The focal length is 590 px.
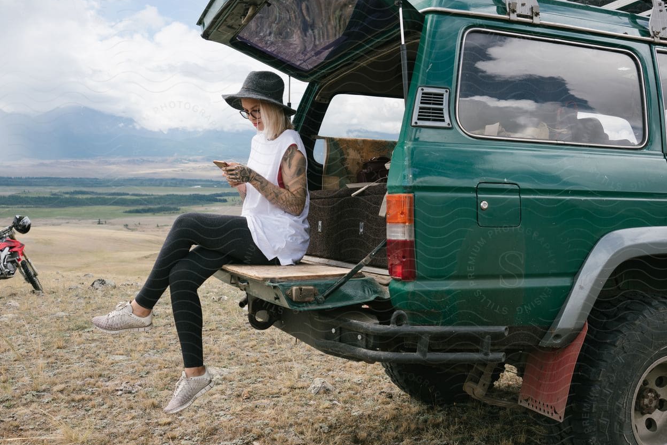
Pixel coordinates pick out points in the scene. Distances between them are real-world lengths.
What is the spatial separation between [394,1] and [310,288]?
52.7 inches

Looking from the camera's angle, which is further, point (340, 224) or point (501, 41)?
point (340, 224)

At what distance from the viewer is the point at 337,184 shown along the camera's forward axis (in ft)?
14.5

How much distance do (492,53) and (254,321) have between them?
194cm

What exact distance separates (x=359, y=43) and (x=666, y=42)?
1.70m

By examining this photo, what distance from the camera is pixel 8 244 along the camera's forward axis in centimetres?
990

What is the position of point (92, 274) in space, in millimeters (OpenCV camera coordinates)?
(-5635, 1226, 14083)

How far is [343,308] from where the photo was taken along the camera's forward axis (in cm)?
286

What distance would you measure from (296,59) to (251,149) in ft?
2.48

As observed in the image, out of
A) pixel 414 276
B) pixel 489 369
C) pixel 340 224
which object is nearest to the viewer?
pixel 414 276

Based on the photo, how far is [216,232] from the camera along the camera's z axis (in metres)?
3.32

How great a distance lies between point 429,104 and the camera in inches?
103

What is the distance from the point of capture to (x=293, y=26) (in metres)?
3.47

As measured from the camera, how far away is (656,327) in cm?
285

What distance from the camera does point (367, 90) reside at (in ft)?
13.9

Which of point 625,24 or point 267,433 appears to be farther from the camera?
point 267,433

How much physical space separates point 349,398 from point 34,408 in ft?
7.47

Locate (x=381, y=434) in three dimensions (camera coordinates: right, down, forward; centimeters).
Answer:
(31, 138, 391)

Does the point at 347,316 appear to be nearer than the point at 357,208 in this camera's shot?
Yes

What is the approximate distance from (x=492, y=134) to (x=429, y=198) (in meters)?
0.51

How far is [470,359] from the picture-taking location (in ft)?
8.45

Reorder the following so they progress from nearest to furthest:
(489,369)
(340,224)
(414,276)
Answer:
(414,276), (489,369), (340,224)

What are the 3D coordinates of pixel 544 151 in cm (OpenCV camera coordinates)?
(99, -33, 276)
